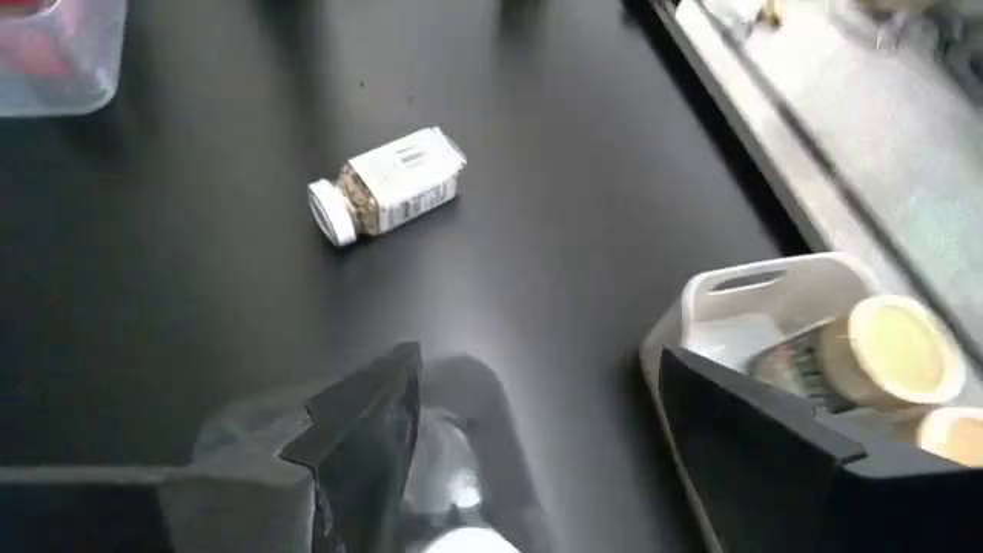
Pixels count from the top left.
Q1. Would a gripper starting at the left edge of the image have more or less risk of hitting the lid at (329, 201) than one at the right edge?
A1. More.

Q2. Which way should the gripper drift, right or left, to bump into the lid?
A2. Left.

